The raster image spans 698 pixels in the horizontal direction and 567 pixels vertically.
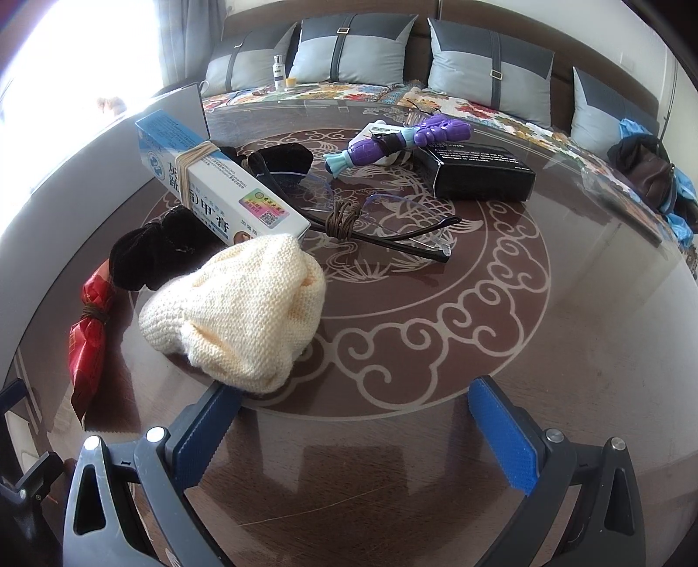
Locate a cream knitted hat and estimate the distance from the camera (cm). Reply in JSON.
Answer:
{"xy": [240, 314], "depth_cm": 8.1}

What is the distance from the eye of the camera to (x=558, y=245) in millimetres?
174

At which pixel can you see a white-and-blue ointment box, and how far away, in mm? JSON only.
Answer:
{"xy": [218, 192], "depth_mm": 108}

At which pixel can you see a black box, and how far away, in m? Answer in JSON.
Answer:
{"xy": [480, 170], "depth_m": 0.177}

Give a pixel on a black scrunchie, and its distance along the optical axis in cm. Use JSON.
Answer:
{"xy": [153, 249], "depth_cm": 11.7}

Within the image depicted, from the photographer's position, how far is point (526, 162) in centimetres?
27.6

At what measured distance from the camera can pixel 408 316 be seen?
135 mm

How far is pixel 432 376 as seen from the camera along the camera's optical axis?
4.57 inches

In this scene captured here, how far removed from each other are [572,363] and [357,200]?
18.6 cm

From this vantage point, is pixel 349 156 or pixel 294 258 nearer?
pixel 294 258

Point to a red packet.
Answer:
[90,332]

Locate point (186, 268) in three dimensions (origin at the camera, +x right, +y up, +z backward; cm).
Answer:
(-10.1, 1.9, -14.0)

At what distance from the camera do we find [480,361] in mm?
119

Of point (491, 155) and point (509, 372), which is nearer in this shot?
point (509, 372)

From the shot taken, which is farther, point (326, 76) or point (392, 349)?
point (326, 76)

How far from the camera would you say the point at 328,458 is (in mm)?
95

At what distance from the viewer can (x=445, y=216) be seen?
0.185m

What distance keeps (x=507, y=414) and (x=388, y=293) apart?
87 millimetres

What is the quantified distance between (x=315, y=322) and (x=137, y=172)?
13.07 inches

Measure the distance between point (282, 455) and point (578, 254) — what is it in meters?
0.258

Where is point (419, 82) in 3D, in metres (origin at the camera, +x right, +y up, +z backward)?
(0.285, 0.937, -0.856)

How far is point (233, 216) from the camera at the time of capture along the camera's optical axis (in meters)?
0.114

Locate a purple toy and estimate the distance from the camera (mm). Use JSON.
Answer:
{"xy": [402, 138], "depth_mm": 188}
